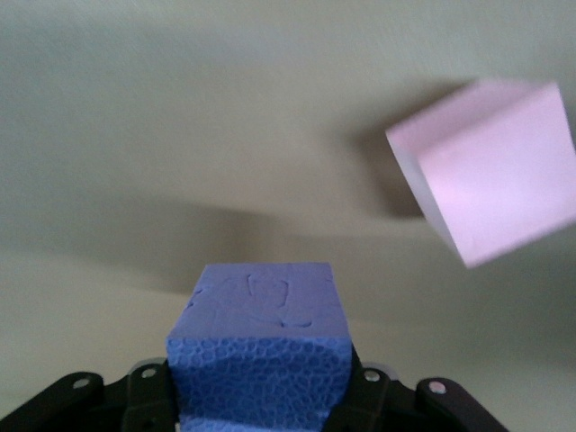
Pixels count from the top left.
Q: The purple block near <262, 346> vs the point at <67, 115>: is the first one farther from the camera? (yes/no)
A: No
Q: Relative to the camera, is the point at <31, 82> farther off than the point at <488, 111>? (yes/no)
A: Yes
Q: camera to the point at <304, 167> distance pls
Use metres.
A: The point at <304, 167> has a depth from the camera of 0.208 metres.
Q: Work out how far the point at <134, 16> is from the camera's viewpoint. Use metres.
A: From the lens, the point at <134, 16> is about 0.177 metres away.
